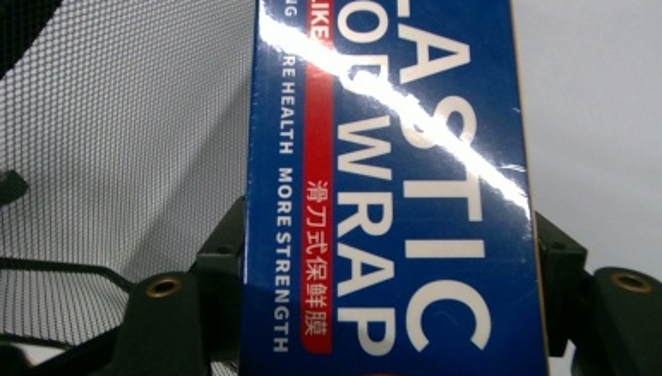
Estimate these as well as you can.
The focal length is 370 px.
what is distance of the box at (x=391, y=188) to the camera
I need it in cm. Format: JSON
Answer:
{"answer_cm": 7.0}
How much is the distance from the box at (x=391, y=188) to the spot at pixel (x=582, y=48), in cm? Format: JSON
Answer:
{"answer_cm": 28.7}
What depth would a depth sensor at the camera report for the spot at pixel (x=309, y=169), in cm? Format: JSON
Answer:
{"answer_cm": 7.2}
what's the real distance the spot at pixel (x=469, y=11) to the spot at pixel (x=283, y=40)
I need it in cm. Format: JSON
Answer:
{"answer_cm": 3.9}
